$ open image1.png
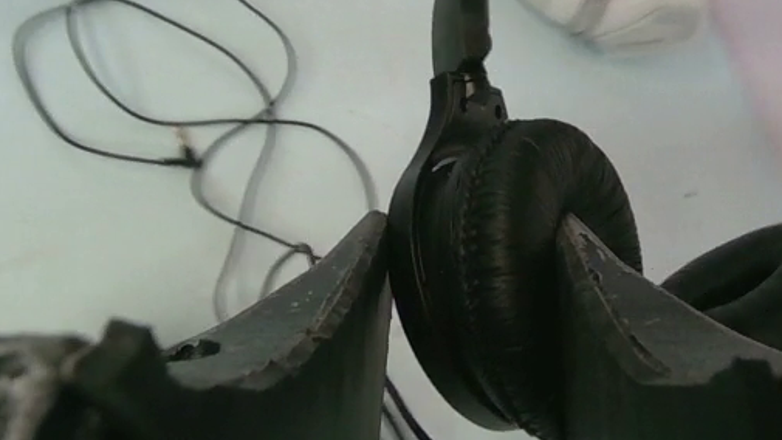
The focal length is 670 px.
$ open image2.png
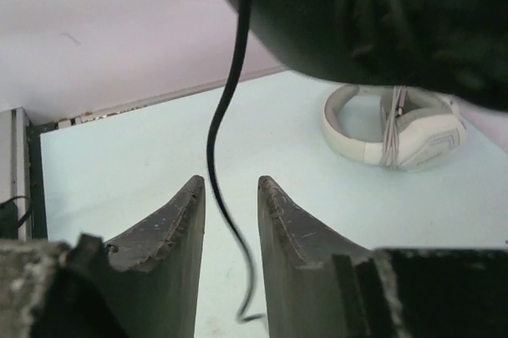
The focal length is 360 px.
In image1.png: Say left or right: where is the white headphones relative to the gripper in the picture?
right
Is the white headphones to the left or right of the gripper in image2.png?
right
